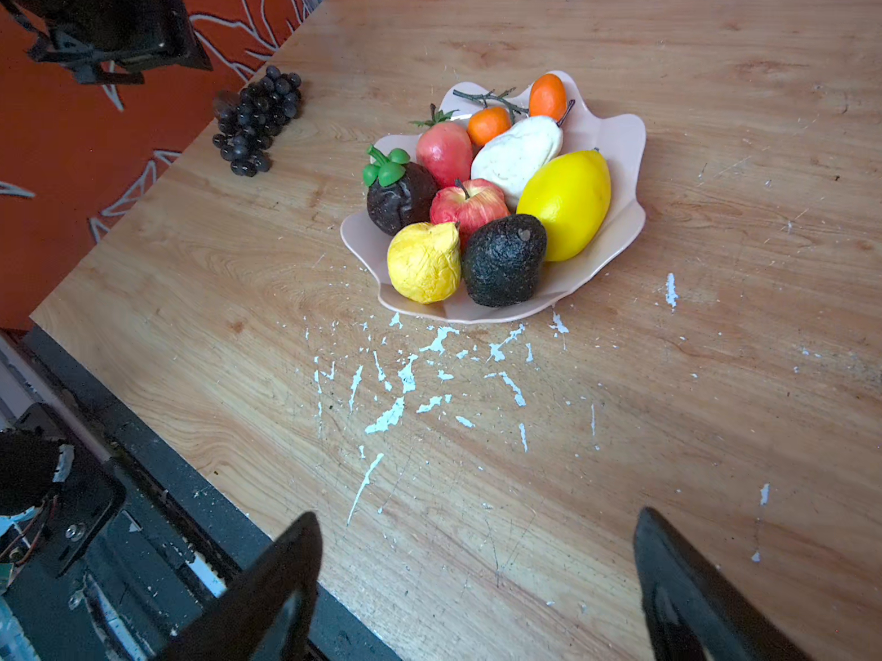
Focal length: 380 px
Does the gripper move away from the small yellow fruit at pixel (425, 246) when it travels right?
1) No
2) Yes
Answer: 2
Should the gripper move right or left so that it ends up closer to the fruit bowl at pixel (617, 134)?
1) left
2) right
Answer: 2
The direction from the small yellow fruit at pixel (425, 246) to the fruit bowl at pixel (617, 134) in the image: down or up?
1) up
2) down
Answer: 1
